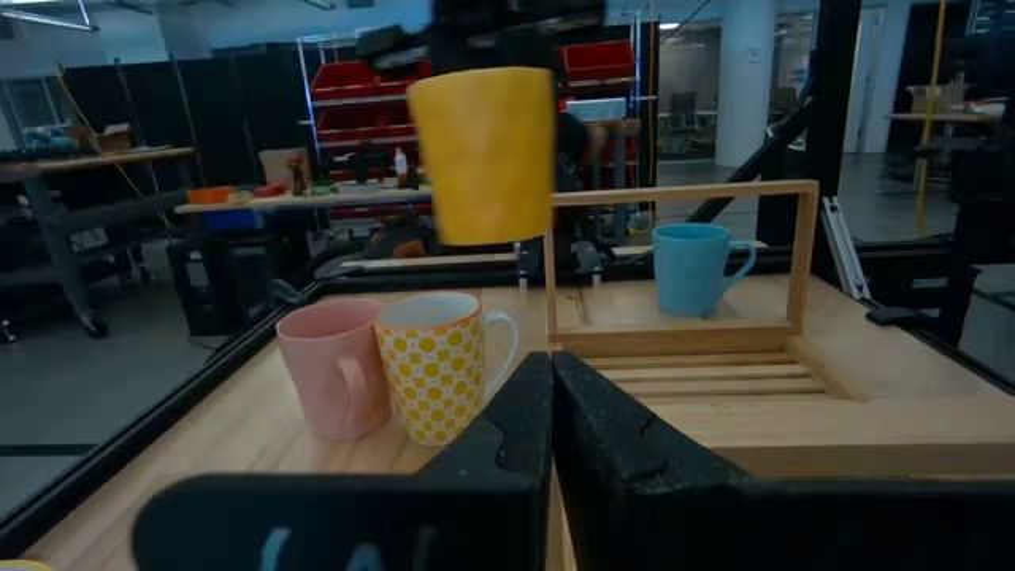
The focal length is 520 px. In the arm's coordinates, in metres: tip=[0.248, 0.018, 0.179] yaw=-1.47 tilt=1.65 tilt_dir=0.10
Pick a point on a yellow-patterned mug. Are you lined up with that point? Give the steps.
Yellow-patterned mug: at (435, 405)
Spot straight below the gripper: below the image
Offset right in the image ~ -0.079 m
Offset up in the image ~ 0.254 m
Image right, in the arm's axes = (cos(yaw), sin(yaw)) = (cos(-1.47), sin(-1.47)) = (0.101, -0.995)
Image up, in the arm's axes = (-sin(yaw), cos(yaw)) = (0.995, 0.101)
Move = offset right * image right + offset up * image up = -0.079 * (0.101, -0.995) + 0.254 * (0.995, 0.101) = (0.245, 0.104) m
Goal = tip + move = (0.248, 0.018) + (0.245, 0.104) = (0.493, 0.122) m
Distance to move = sqrt(0.245**2 + 0.104**2) = 0.266 m
Lined up (within 0.02 m)? 0.266 >= 0.02, so no
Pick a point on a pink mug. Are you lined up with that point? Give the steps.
Pink mug: at (346, 383)
Spot straight below the gripper: below the image
Offset right in the image ~ -0.145 m
Offset up in the image ~ 0.255 m
Image right, in the arm's axes = (cos(yaw), sin(yaw)) = (cos(-1.47), sin(-1.47)) = (0.101, -0.995)
Image up, in the arm's axes = (-sin(yaw), cos(yaw)) = (0.995, 0.101)
Move = offset right * image right + offset up * image up = -0.145 * (0.101, -0.995) + 0.255 * (0.995, 0.101) = (0.239, 0.170) m
Goal = tip + move = (0.248, 0.018) + (0.239, 0.170) = (0.487, 0.188) m
Distance to move = sqrt(0.239**2 + 0.170**2) = 0.293 m
Lined up (within 0.02 m)? 0.293 >= 0.02, so no
